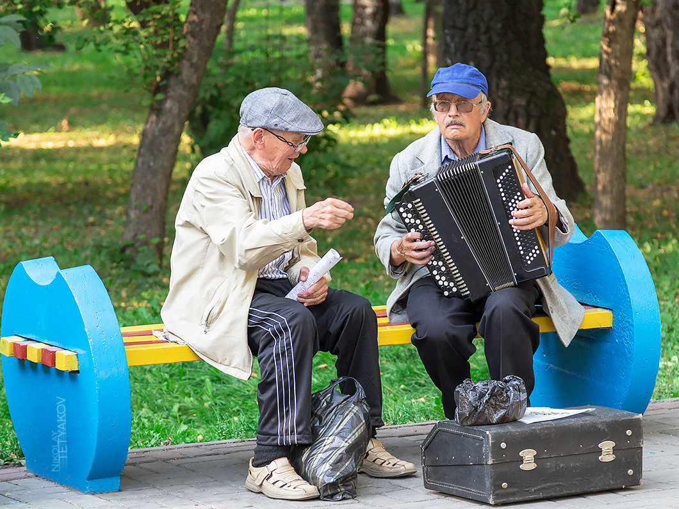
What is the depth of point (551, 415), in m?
7.719
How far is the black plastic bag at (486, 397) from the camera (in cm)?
744.5
